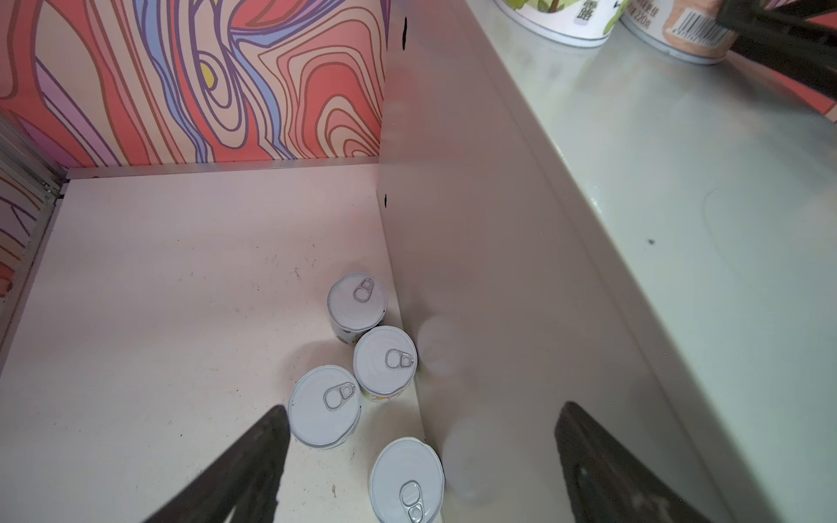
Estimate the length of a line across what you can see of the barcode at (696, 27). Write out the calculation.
Physical span ≈ 2.8 cm
Endpoints: (678, 20), (724, 39)
Span in the image = √((724 - 678)² + (39 - 20)²) = 50 px
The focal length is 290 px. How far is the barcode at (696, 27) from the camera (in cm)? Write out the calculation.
Depth = focal length × physical span / span in the image = 290 × 2.8 / 50 = 16.2 cm
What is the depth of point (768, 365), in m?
0.080
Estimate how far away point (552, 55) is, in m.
0.150
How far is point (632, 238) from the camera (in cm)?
9.4
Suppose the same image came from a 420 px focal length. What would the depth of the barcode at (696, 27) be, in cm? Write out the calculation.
Depth = focal length × physical span / span in the image = 420 × 2.8 / 50 = 23.5 cm
